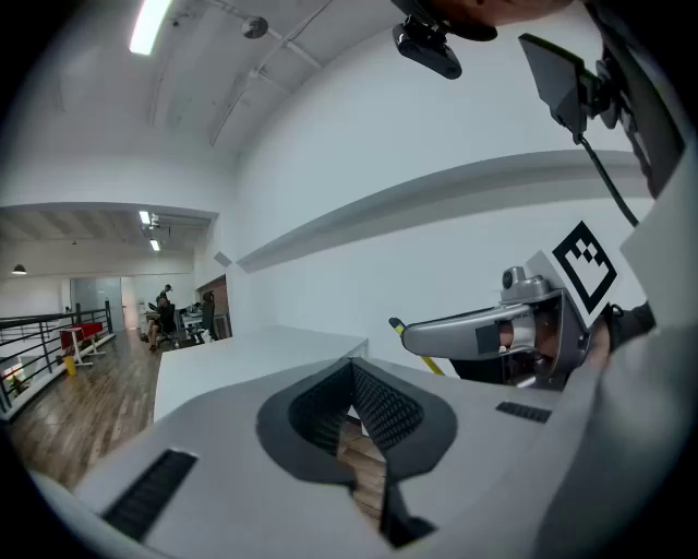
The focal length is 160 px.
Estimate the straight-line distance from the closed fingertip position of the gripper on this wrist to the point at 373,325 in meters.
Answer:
0.854

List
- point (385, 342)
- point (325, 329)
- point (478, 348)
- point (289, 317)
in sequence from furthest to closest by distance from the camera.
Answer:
point (289, 317) → point (325, 329) → point (385, 342) → point (478, 348)

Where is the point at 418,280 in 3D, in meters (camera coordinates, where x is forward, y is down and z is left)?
(0.780, -0.003, -0.332)

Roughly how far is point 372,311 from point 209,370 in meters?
0.902

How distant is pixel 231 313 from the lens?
5.997 ft

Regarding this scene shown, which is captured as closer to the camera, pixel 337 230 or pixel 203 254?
pixel 337 230

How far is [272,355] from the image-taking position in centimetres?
79.3

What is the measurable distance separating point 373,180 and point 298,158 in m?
0.708

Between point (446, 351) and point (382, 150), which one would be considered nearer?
point (446, 351)

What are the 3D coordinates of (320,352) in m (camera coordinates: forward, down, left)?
(0.813, 0.374, 0.161)

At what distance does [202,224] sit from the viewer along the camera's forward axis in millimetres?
2769

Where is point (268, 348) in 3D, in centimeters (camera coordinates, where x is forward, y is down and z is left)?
(88.8, 40.9, 49.2)

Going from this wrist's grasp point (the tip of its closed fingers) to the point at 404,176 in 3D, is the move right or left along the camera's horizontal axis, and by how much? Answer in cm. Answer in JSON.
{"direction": "right", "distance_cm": 22.1}

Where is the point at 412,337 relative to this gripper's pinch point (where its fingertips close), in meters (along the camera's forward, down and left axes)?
(0.031, -0.001, -0.048)

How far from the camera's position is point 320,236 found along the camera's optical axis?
1.115 m

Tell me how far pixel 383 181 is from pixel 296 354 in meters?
0.955

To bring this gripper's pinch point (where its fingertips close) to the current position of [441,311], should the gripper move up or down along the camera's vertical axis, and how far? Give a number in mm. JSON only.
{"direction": "down", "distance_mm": 95}

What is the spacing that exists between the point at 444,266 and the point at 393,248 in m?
0.273

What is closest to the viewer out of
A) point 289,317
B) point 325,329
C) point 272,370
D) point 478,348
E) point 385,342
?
point 478,348

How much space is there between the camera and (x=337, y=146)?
81.5 centimetres

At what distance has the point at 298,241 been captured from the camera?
1245 millimetres

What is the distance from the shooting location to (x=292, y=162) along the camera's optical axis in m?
1.044

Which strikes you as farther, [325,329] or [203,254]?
[203,254]

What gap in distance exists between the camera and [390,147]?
64.8cm

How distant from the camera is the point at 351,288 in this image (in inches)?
39.21

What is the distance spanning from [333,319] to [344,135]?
1.159 meters

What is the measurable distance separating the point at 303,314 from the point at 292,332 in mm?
160
